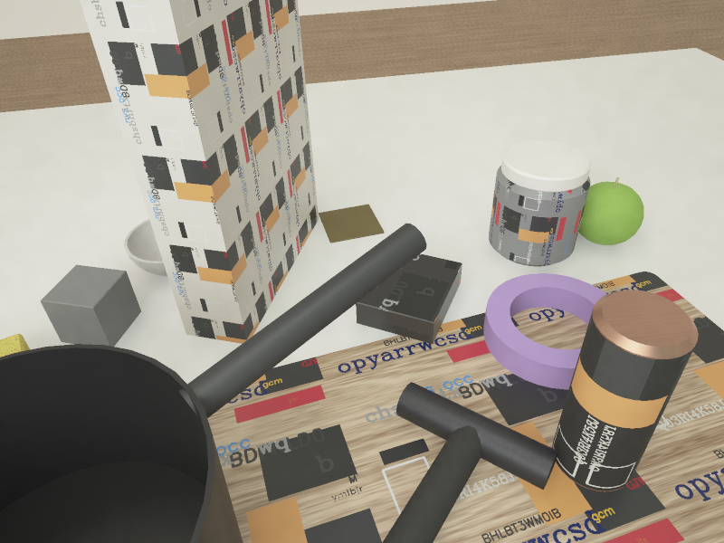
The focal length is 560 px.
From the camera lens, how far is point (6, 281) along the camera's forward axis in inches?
22.22

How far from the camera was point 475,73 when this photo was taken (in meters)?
0.995

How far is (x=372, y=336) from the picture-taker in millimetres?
486

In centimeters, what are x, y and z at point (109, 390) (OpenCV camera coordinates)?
(-15.7, 7.4, 34.5)

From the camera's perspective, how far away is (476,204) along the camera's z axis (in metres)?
0.651

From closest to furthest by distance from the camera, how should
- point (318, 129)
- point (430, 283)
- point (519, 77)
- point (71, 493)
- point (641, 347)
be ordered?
point (641, 347) < point (71, 493) < point (430, 283) < point (318, 129) < point (519, 77)

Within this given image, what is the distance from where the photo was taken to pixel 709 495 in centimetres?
36.1

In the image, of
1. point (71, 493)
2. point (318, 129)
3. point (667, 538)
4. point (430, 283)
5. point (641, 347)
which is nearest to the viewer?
point (641, 347)

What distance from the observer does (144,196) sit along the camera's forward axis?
0.407 metres

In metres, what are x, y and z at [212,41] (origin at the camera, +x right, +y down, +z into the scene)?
(-0.097, -0.150, 0.362)

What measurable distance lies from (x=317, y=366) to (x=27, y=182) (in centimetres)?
52.1

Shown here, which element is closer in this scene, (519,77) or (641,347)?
(641,347)

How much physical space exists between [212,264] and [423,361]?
0.188m

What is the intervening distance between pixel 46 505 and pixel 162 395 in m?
0.125

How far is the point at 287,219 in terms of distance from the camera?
53.7cm

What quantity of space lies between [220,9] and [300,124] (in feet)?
0.580

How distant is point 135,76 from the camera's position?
0.347 m

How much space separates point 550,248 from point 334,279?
0.922ft

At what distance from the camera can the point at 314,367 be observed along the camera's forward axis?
1.505 ft

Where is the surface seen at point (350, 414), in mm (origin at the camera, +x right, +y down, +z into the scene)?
(-9, 108, 420)

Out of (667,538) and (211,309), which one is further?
(211,309)

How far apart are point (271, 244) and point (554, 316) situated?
0.262m
